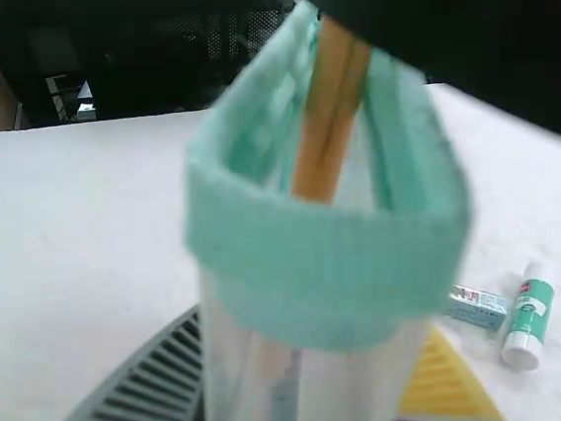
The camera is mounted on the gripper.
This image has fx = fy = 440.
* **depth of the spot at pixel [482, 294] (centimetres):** 28.3
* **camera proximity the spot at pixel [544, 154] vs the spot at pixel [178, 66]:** spot at pixel [544, 154]
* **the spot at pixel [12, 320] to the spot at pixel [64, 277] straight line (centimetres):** 4.0
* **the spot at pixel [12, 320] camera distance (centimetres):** 27.5
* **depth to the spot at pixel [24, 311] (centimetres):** 28.0
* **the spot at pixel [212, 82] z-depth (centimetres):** 61.8
